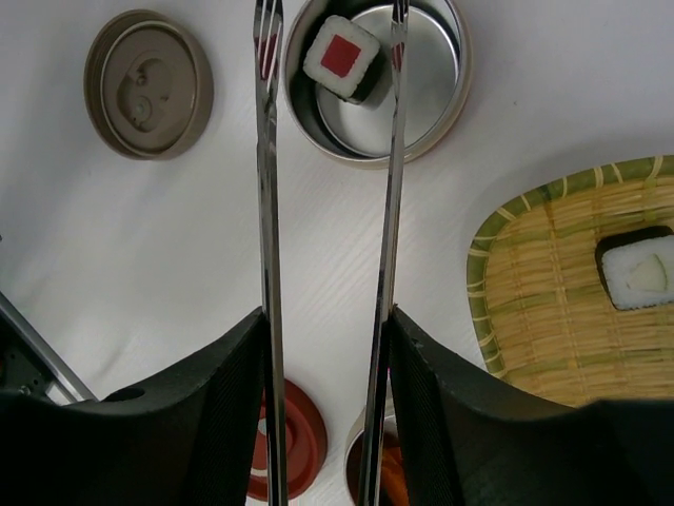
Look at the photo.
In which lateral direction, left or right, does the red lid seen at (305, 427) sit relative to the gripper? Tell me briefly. Left for the red lid seen at (305, 427).
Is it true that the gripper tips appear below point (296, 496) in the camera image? No.
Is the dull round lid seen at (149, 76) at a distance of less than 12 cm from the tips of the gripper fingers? No
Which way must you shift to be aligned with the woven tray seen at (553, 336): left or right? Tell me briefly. right
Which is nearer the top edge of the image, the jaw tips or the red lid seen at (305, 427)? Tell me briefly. The jaw tips are nearer the top of the image than the red lid seen at (305, 427).
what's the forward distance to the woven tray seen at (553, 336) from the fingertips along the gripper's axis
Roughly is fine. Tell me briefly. Roughly 5 cm ahead of the tips.
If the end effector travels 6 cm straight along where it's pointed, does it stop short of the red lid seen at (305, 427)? No
